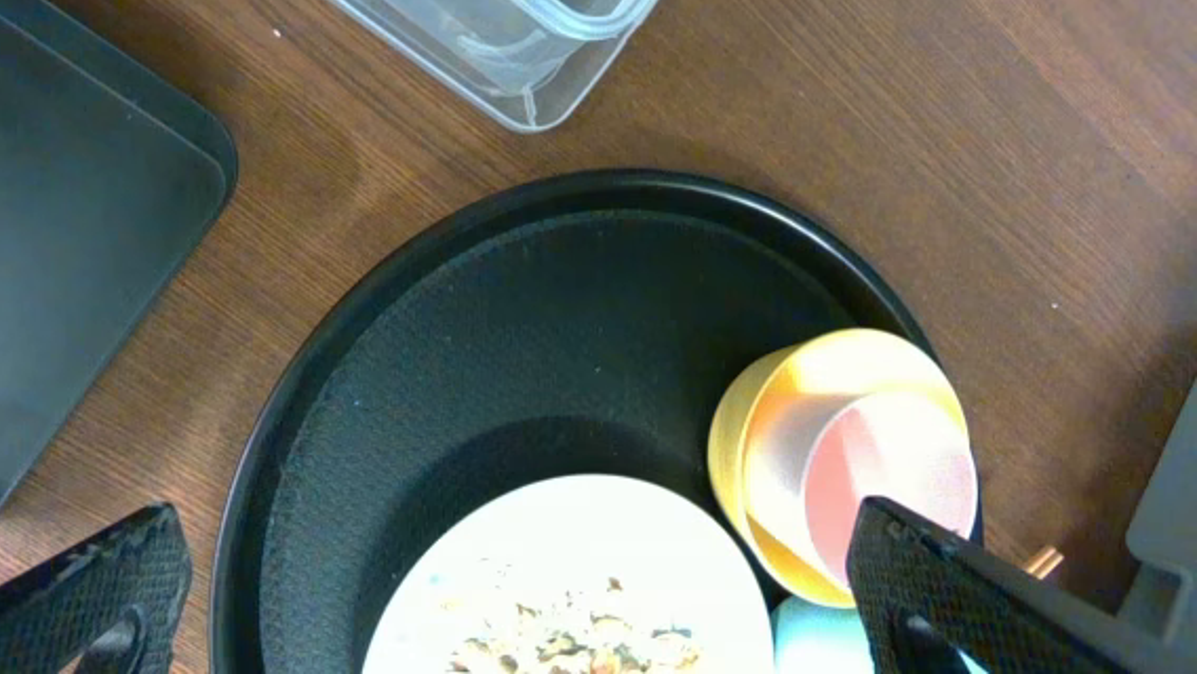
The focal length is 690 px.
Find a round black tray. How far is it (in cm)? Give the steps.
Location: (530, 354)
Edges: (226, 514), (857, 257)
Size in pixels = √((857 - 226)² + (514 - 257)²) = 681 px
Physical size ≈ 30.2 cm
Distance from the camera = focal length × physical size / size in pixels = 690 × 30.2 / 681 = 30.6 cm
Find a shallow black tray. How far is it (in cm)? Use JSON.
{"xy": [43, 169], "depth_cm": 26.0}
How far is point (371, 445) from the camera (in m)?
0.289
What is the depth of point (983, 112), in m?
0.387
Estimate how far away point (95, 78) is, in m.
0.265
